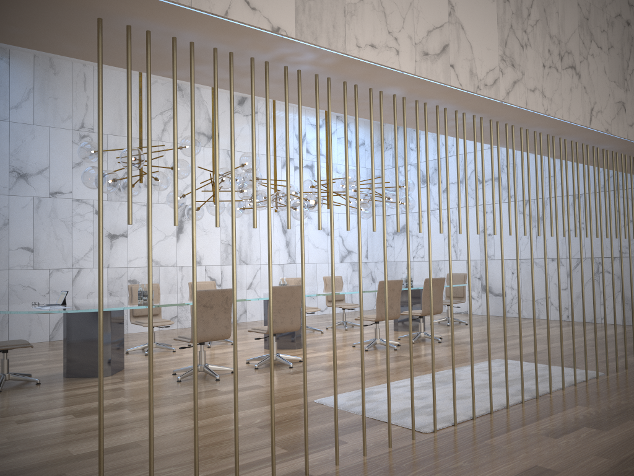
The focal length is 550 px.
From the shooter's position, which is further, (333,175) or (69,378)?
(333,175)

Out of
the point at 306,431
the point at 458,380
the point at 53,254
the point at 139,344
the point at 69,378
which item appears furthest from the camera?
the point at 53,254

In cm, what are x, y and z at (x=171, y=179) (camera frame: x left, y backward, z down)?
(294, -1107, -118)

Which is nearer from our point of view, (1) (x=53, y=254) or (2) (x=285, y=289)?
(2) (x=285, y=289)

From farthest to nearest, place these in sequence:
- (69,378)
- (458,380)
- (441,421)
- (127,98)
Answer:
1. (69,378)
2. (458,380)
3. (441,421)
4. (127,98)

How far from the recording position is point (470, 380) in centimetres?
562

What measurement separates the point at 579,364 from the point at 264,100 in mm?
8768

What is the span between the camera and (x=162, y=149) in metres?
11.0

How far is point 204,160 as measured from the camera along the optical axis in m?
11.6

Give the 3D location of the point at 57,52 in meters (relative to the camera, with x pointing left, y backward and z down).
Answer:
(1.49, -3.16, -1.07)

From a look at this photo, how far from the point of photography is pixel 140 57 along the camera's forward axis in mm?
3266

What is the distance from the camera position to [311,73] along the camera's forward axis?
359 cm

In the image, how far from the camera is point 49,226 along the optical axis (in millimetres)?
9595

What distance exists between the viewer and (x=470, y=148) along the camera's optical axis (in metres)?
12.8

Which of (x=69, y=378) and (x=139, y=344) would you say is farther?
(x=139, y=344)

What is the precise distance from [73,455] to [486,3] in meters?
4.44

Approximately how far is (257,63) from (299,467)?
2511 mm

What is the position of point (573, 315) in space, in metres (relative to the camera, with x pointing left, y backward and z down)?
(-2.53, -5.42, 0.77)

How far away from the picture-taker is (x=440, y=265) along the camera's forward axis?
44.0 feet

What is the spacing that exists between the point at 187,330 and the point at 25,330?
9.18 feet

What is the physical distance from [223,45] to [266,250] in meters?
9.46

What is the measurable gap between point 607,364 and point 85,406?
5.27m

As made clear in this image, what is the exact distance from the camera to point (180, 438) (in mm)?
4021
